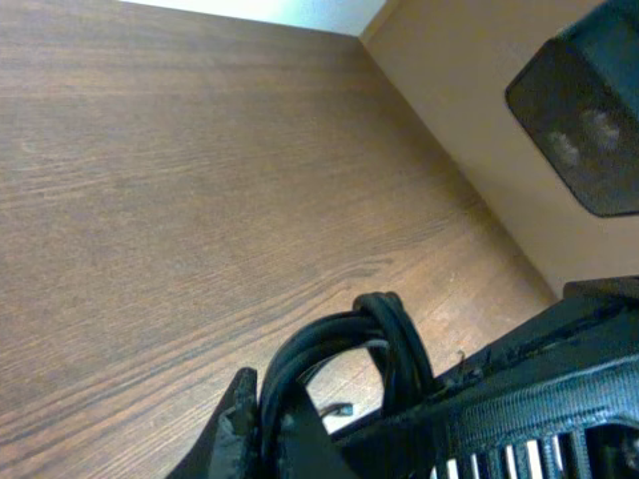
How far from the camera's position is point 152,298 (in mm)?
317

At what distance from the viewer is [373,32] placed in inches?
34.39

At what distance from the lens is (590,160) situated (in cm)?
11.0

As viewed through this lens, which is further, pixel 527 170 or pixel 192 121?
pixel 527 170

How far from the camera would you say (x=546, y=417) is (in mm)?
77

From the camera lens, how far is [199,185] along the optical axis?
40.8 cm

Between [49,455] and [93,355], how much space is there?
62 mm

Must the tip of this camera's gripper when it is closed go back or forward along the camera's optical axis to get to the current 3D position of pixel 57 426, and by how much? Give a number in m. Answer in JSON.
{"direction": "forward", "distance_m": 0.144}

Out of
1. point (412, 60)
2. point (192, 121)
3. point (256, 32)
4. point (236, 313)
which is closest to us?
point (236, 313)

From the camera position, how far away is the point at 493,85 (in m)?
0.77

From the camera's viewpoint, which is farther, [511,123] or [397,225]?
[511,123]

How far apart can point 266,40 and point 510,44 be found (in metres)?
0.41

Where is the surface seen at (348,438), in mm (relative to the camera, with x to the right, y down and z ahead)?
(6, 44, 96)

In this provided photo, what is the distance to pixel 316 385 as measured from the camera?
0.37m

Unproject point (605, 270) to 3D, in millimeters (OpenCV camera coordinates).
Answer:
(466, 52, 750)

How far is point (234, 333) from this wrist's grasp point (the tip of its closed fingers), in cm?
26.3

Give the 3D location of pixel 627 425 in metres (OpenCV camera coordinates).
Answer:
(0.050, 0.030, 0.075)

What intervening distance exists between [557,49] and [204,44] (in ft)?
1.73

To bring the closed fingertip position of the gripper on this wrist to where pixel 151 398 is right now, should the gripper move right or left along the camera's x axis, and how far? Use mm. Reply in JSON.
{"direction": "left", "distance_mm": 103}

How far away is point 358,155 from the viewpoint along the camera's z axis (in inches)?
24.75

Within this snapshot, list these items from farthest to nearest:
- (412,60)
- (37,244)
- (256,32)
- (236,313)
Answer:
1. (412,60)
2. (256,32)
3. (236,313)
4. (37,244)

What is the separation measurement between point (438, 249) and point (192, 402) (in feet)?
1.40

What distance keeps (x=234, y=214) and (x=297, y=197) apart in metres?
0.10

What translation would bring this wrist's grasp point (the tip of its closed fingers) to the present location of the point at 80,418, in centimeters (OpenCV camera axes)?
(-13.5, 7.5, 15.4)

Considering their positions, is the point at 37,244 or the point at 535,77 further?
the point at 37,244

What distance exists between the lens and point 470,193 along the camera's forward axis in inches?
31.61

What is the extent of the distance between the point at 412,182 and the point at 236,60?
1.041 feet
